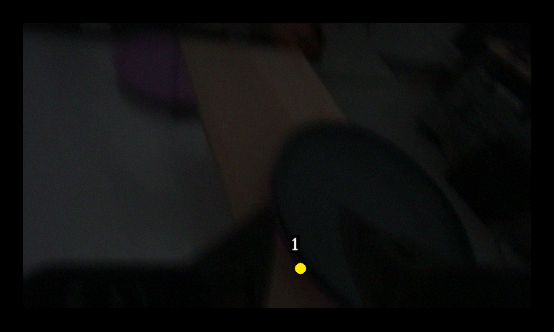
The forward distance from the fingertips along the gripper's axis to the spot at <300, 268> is 1.3 inches.
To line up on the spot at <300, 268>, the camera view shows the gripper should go down.
